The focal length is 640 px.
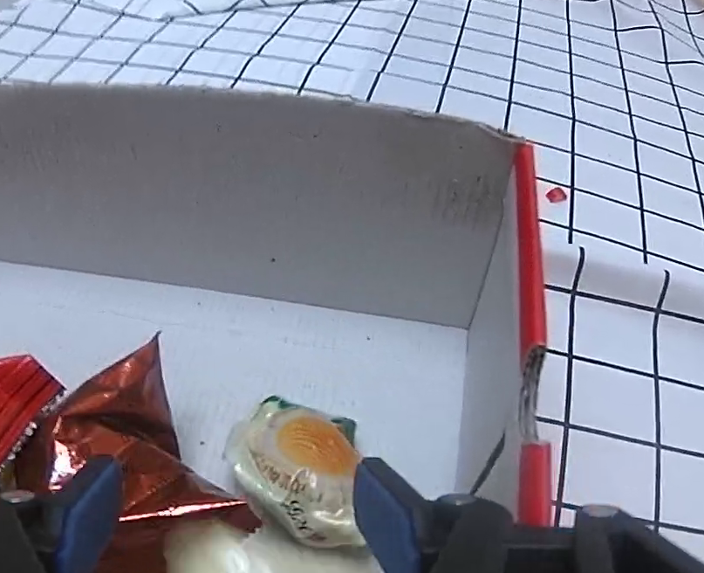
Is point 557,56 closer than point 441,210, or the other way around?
point 441,210

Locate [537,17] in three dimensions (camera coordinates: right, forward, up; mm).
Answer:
(178, 547, 245)

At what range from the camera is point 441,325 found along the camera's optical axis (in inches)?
11.85

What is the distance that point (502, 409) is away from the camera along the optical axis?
18.8cm

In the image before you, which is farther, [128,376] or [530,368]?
[128,376]

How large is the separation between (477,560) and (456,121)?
175 millimetres

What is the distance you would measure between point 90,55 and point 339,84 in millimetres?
201

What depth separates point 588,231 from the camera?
0.356 meters

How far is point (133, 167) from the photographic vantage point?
10.13 inches

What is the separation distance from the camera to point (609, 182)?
1.276 feet

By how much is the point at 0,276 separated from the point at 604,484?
0.308 meters

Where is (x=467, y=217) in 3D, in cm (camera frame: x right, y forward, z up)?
(4.6, 25.3, 2.7)

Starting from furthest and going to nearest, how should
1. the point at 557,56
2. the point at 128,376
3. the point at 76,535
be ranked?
the point at 557,56 > the point at 128,376 > the point at 76,535

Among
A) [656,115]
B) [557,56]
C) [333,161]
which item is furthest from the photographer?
[557,56]

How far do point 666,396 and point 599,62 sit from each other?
12.80 inches

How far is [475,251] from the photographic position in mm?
265

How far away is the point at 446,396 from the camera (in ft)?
0.910

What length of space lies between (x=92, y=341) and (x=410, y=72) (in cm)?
30.0

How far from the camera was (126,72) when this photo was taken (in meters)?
0.443

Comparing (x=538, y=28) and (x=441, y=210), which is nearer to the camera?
(x=441, y=210)

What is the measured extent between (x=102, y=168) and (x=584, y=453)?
0.240m

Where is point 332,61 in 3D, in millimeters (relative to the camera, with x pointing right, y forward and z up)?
(-10, 459, 165)

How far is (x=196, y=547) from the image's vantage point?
0.174m
